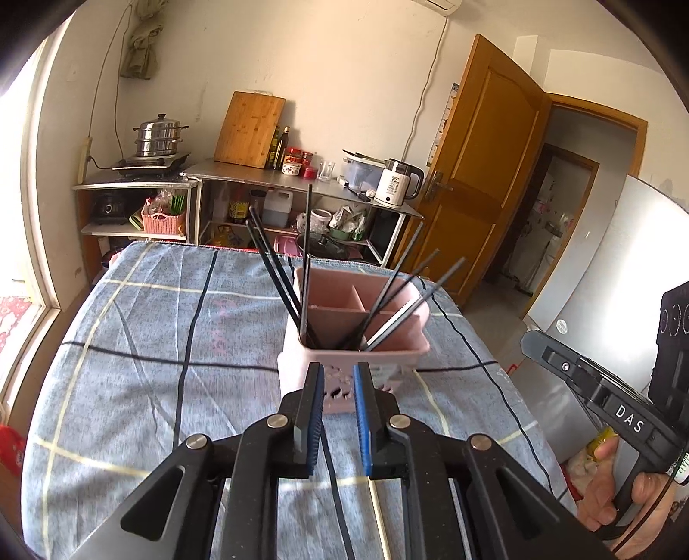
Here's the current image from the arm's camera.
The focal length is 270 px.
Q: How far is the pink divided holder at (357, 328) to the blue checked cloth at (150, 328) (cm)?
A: about 28.8 centimeters
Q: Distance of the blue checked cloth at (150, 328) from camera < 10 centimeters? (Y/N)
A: N
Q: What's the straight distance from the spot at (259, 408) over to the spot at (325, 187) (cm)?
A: about 122.0 centimeters
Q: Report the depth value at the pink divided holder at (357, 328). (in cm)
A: about 28.2 centimeters
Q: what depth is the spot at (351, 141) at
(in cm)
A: about 139.1 centimeters
